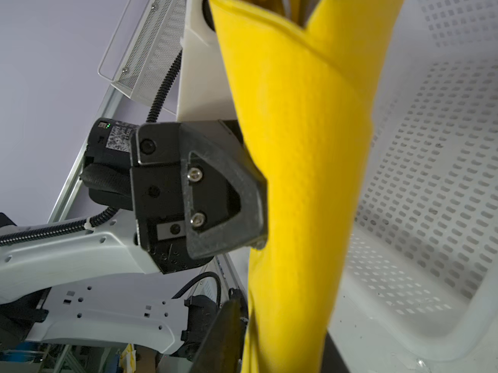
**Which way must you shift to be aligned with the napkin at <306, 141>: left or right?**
Right

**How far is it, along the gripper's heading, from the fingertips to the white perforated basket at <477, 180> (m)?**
0.185 meters

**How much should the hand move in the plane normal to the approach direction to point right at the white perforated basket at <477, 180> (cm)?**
Right 24.2 centimeters / down 5.8 centimeters

